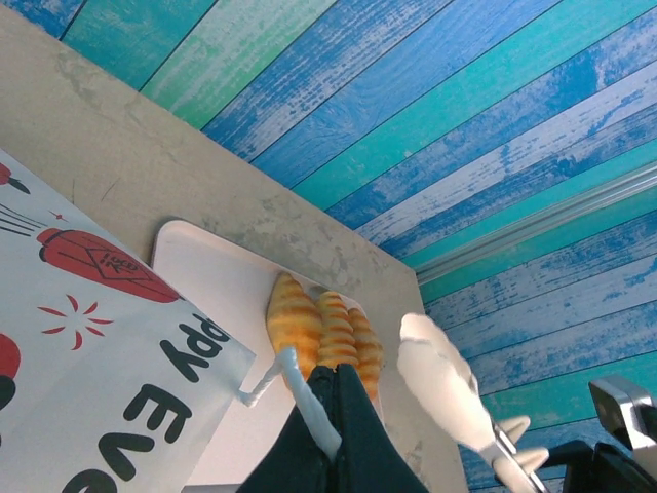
Prompt: Next, the distance between point (327, 93) and point (493, 93). [centimetres] Digits only.
Response: 25.2

Prompt: Point (391, 149) is it farther from camera than point (429, 90)? Reply YES or NO.
Response: YES

Prompt: Find the distance between point (493, 93) and the camera. [centimetres] Digits only.
Response: 60.2

Prompt: Tell me the distance between the camera and point (474, 461). [centimetres] Digits only.
Response: 79.0

Prompt: quick q: point (327, 93) under 20 centimeters from the cam? Reply YES or NO.
Response: NO

Prompt: Need the closer of point (595, 385) and point (552, 305) to the camera.
Response: point (595, 385)

